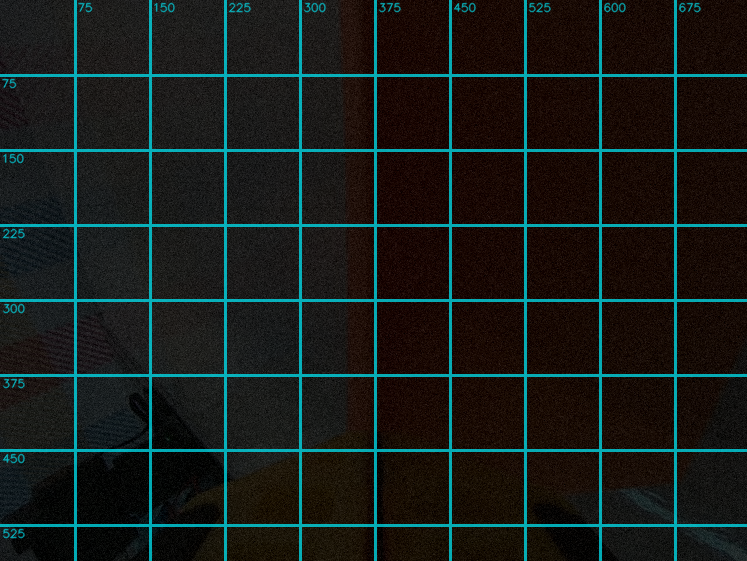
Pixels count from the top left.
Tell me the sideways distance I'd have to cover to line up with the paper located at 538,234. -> Right: 3.2 cm.
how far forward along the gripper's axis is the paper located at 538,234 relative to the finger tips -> 1.8 cm.
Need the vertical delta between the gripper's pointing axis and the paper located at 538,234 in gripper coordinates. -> Up: 4.1 cm.
